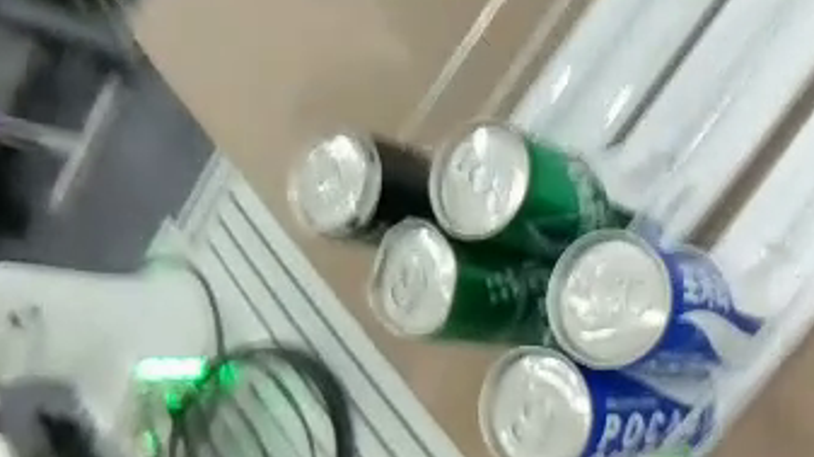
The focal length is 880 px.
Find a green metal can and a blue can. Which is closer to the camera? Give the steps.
Green metal can: pixel (438, 288), depth ≈ 37.8 cm
Blue can: pixel (636, 305), depth ≈ 32.1 cm
Depths: 32.1 < 37.8
Closer: blue can
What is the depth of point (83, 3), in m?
2.516
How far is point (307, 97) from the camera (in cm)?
66.7
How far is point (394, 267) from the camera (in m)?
0.396
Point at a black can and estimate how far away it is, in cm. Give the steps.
Location: (358, 184)
Edges: (356, 237), (365, 136)
Size in the image = √((365 - 356)² + (237 - 136)²) = 101 px
True size ≈ 4.8 cm
Distance = focal length · true size / size in the image = 880 · 4.8 / 101 = 41.8 cm
